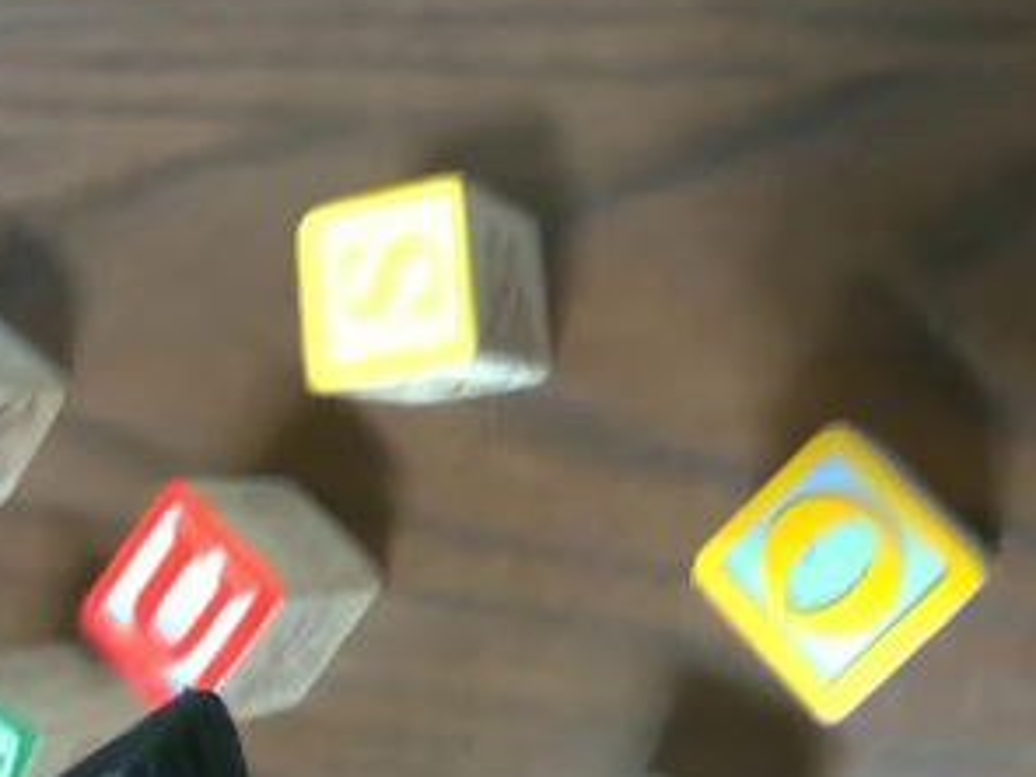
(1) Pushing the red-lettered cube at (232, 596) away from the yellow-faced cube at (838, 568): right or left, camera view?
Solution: left
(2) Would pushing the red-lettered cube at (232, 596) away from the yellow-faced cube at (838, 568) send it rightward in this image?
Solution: no
